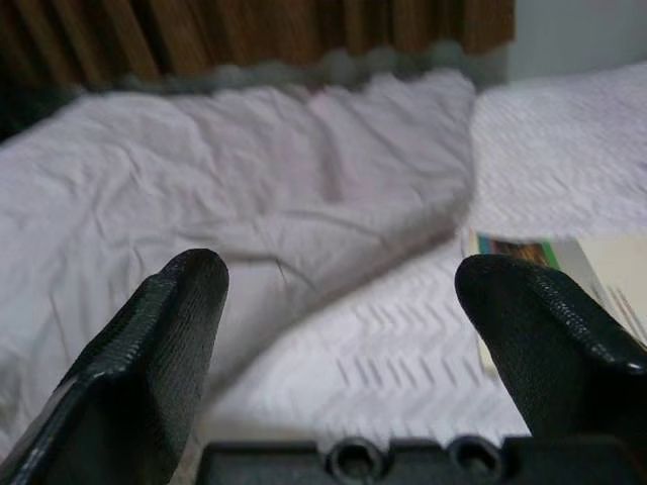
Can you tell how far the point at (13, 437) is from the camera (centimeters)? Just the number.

38.3

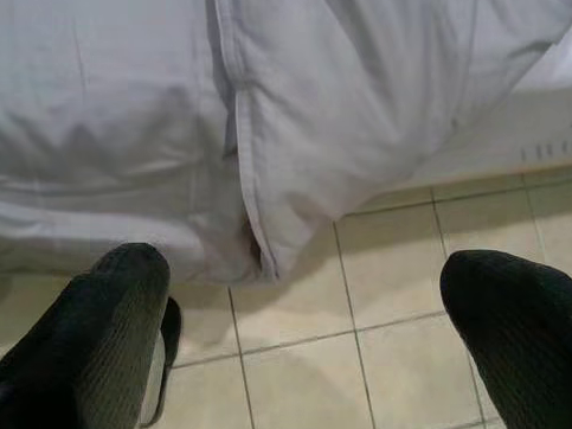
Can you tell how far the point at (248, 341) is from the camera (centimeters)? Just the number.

69.5

